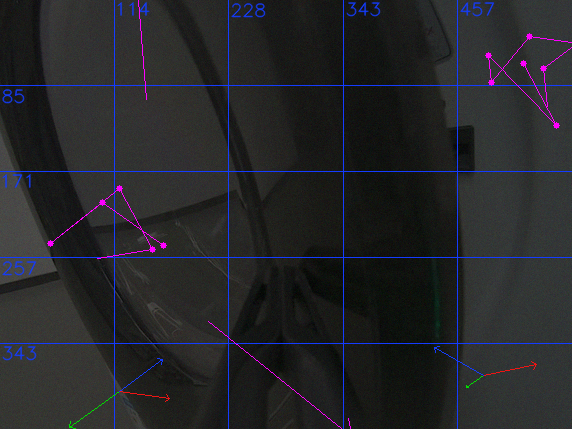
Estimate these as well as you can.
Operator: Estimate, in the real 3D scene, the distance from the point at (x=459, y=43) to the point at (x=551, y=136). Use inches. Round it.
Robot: 2 in.
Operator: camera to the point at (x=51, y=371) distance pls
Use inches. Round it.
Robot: 32 in.
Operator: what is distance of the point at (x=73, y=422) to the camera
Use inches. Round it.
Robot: 26 in.
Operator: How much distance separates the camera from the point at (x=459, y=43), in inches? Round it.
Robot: 6 in.
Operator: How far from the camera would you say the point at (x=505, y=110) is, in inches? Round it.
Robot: 6 in.
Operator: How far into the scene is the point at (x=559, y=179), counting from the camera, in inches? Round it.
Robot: 5 in.
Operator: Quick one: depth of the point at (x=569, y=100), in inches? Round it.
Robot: 5 in.
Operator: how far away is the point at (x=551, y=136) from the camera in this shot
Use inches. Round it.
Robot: 5 in.
